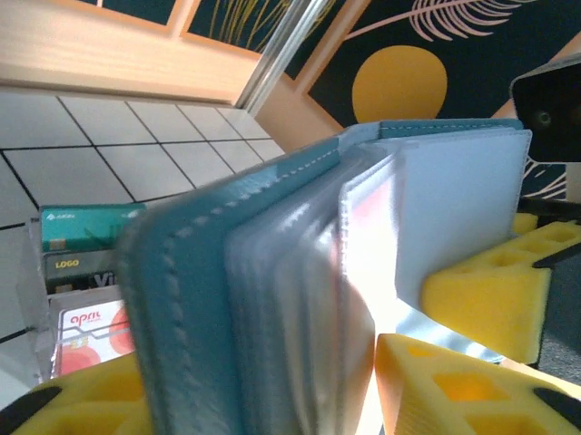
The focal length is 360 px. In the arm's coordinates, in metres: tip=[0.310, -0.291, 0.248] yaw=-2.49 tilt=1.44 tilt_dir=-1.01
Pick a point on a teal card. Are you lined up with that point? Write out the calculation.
Teal card: at (86, 222)
Spot straight below the gripper: (294, 350)
Offset right in the picture ≈ -0.092 m
Offset up in the picture ≈ 0.178 m
Picture right, in the arm's axes = (cos(yaw), sin(yaw)) = (cos(-2.49), sin(-2.49)) = (-0.795, -0.606)
Picture up, in the arm's axes = (-sin(yaw), cos(yaw)) = (0.606, -0.795)
Move = offset right · picture right + offset up · picture up = -0.092 · (-0.795, -0.606) + 0.178 · (0.606, -0.795) = (0.181, -0.086) m
Target = tip + move = (0.310, -0.291) + (0.181, -0.086) = (0.491, -0.377) m
Distance to move = √(0.181² + (-0.086)²) = 0.200 m
Lined up (within 0.02 m)? 0.200 ≥ 0.02, so no
